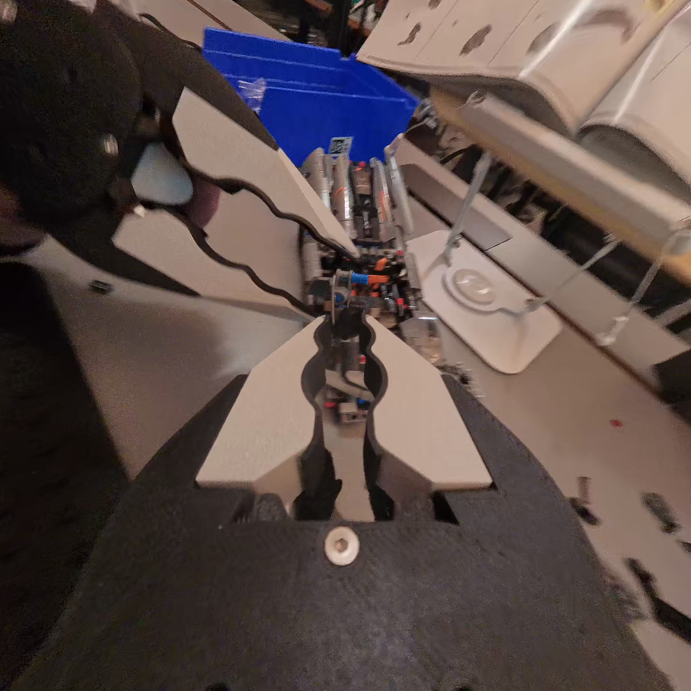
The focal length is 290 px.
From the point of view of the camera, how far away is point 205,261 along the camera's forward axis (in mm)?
140

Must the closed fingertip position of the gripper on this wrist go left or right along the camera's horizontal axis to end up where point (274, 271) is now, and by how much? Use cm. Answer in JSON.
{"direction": "left", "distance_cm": 8.1}

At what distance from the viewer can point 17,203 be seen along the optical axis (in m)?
0.119

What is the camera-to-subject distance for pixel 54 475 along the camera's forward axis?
16.5 cm

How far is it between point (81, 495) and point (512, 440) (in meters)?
0.220

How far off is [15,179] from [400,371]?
6.40 inches

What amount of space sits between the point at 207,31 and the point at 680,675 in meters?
0.860

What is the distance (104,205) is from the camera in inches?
4.96

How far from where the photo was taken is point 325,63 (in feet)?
1.797

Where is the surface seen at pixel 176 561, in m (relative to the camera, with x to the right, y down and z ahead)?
(-0.028, 0.035, 0.047)

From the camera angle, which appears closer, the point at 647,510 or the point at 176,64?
the point at 176,64

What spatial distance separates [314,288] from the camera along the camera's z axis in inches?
9.65

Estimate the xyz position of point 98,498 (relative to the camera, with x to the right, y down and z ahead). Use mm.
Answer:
(-142, 88, 166)

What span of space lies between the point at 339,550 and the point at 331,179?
1.095ft

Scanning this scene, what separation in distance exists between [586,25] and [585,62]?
0.089ft

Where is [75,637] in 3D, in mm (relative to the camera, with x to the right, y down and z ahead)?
(-40, 43, 43)

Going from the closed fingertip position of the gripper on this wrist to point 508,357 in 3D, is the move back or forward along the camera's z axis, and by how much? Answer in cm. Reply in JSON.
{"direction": "forward", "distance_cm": 18.4}

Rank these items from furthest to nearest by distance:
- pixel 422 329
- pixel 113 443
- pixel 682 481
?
pixel 682 481 > pixel 422 329 > pixel 113 443

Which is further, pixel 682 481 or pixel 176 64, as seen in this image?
pixel 682 481

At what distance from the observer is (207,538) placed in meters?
0.050

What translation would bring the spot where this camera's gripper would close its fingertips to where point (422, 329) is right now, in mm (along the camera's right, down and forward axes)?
(70, 1, 112)

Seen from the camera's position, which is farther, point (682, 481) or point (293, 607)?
point (682, 481)

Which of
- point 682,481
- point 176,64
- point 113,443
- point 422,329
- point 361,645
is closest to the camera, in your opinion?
point 361,645

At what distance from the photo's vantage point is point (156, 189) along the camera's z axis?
14.3cm

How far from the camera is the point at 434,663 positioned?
0.125ft

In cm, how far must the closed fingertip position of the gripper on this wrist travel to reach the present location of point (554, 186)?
23.7

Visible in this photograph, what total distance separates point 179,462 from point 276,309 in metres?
0.105
